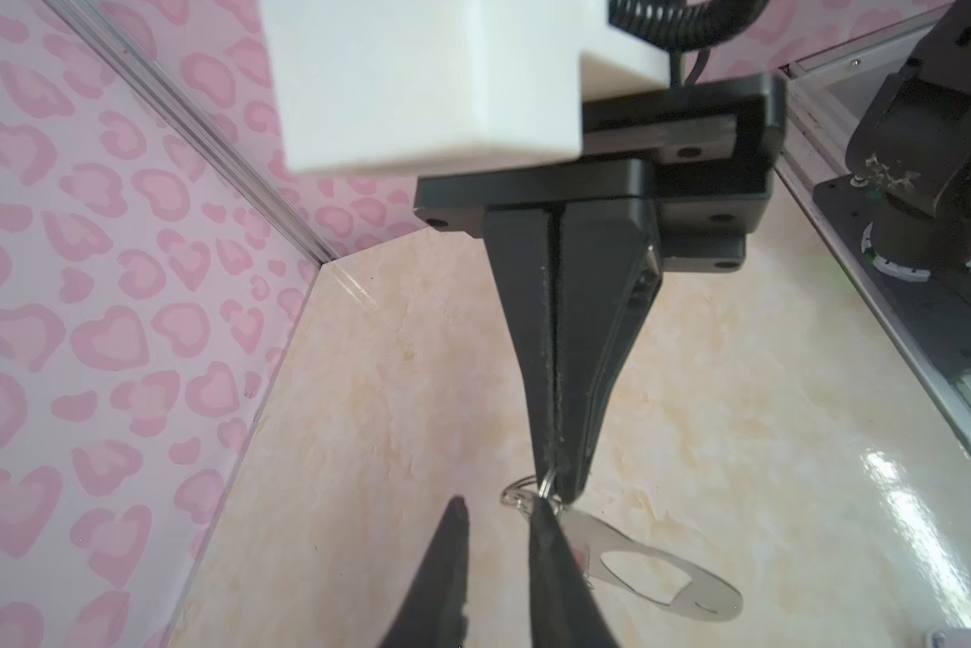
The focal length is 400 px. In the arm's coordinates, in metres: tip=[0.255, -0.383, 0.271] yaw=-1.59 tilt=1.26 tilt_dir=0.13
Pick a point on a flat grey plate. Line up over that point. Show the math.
Flat grey plate: at (651, 571)
Where the gripper would land: (655, 633)
Offset right in the image ≈ 0.006 m
Offset up in the image ≈ 0.033 m
Image right, in the arm's axes = (cos(yaw), sin(yaw)) = (cos(-1.59), sin(-1.59)) = (-0.019, -1.000)
Image up, in the arm's axes = (-sin(yaw), cos(yaw)) = (1.000, -0.019)
Move = offset right · image right + offset up · image up = 0.006 · (-0.019, -1.000) + 0.033 · (1.000, -0.019) = (0.033, -0.007) m
New position = tip + move = (0.255, -0.383) + (0.033, -0.007) = (0.288, -0.390) m
Length of the move = √(0.033² + (-0.007)²) = 0.034 m
Lined up before the move (within 0.02 m)? 0.034 ≥ 0.02, so no
